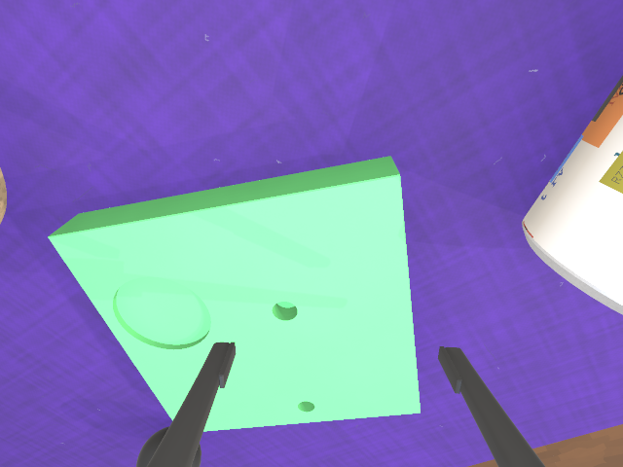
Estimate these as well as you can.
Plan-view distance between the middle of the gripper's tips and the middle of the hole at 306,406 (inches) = 3.4
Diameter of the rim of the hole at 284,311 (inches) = 0.5
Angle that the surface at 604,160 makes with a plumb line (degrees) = 5
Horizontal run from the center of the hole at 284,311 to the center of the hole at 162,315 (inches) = 2.4
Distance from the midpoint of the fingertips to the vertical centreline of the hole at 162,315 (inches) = 3.4
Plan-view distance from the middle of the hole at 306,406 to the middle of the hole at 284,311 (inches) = 3.0
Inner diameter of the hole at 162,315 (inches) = 1.9
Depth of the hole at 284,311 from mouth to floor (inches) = 0.4
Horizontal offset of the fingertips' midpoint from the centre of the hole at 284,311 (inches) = 1.0
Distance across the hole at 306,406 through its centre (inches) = 0.4
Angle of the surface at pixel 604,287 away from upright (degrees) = 44
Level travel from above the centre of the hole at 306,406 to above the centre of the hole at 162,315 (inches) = 3.9
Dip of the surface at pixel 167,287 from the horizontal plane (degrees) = 0
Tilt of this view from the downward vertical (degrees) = 31
